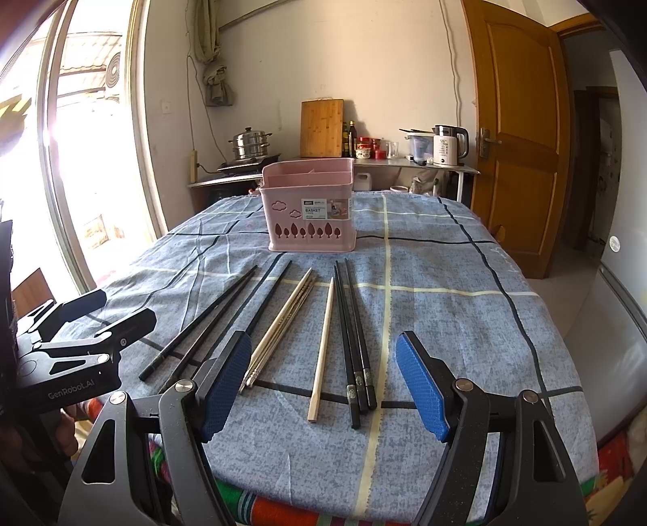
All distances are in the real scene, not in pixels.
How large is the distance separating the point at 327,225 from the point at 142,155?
149.9 centimetres

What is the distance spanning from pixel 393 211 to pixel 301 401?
0.478 m

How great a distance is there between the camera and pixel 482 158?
1120 mm

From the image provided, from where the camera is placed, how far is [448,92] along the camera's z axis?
4.017ft

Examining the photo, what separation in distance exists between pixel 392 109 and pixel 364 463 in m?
1.837

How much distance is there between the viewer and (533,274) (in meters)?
1.371

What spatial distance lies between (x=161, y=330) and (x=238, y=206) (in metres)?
0.505

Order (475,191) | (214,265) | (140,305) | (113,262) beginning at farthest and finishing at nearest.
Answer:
(113,262) > (475,191) > (214,265) > (140,305)

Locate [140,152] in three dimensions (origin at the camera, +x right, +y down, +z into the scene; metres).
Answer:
(-1.125, -0.741, 1.107)

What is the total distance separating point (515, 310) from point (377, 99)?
1700 mm

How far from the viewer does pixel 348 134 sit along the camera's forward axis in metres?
1.528

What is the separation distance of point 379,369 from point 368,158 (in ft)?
5.163

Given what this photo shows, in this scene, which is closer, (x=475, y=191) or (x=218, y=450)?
(x=218, y=450)

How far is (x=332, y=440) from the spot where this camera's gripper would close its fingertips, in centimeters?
8.8

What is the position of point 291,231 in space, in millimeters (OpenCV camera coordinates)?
(-49, -66, 403)

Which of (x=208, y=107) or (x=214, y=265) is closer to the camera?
(x=214, y=265)

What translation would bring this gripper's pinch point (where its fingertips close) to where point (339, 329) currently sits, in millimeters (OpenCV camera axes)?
(17, 23, 122)

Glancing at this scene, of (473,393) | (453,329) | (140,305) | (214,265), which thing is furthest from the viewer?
(214,265)

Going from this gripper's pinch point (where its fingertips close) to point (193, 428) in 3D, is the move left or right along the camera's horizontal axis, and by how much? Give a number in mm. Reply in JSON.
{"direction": "left", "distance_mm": 39}

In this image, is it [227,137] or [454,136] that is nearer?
[454,136]

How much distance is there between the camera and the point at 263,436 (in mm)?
154

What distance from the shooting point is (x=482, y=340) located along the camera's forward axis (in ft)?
0.684

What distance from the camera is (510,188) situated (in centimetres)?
115.0

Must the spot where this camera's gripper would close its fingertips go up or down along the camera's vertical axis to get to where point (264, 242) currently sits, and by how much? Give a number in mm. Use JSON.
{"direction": "up", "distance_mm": 90}

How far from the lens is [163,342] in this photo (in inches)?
9.40

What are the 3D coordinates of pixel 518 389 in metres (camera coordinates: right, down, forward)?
(0.175, 0.104, 0.150)

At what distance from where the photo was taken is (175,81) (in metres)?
1.084
